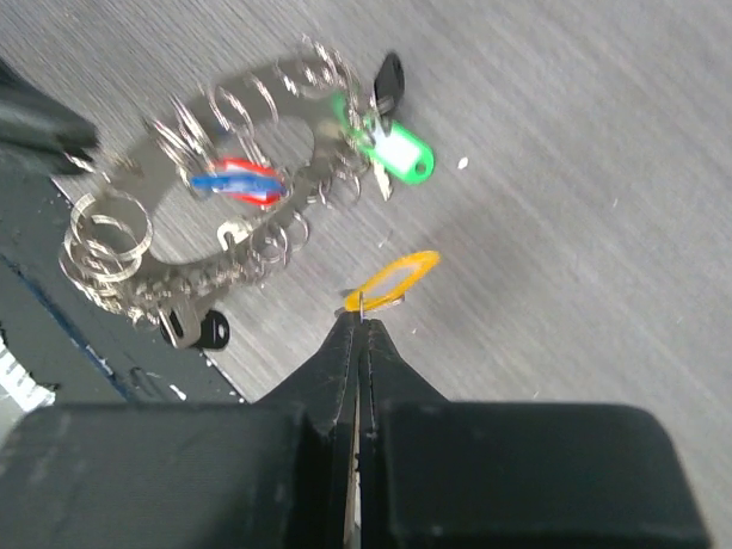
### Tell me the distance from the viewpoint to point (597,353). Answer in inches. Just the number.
9.8

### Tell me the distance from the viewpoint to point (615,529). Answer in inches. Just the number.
1.1

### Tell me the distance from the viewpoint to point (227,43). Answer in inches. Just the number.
10.5

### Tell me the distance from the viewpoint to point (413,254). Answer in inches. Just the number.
10.2

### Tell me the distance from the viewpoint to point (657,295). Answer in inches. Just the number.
9.5

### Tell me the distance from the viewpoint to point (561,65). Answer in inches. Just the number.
9.4

